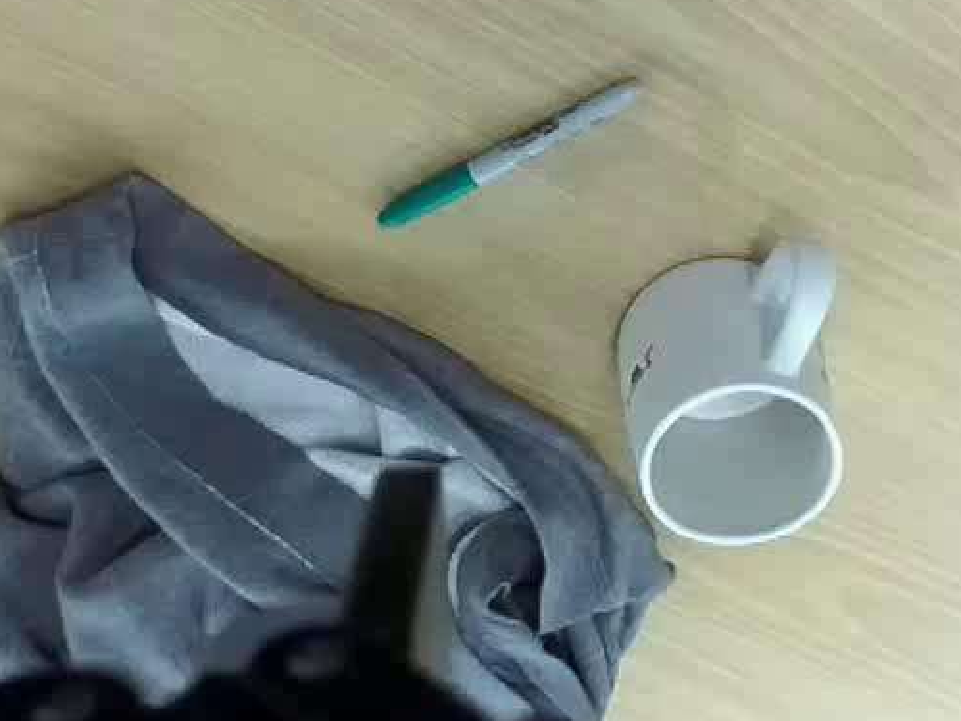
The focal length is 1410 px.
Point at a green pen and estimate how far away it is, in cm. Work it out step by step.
Pixel: (608, 102)
Endpoints: (380, 221), (639, 90)
Size in pixels = sqrt((639 - 380)^2 + (221 - 90)^2) = 290 px
Physical size ≈ 13.3 cm
Depth = focal length * physical size / size in pixels = 1410 * 13.3 / 290 = 64.7 cm
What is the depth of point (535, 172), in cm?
64.7
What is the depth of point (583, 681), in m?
0.763
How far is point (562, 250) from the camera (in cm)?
66.9
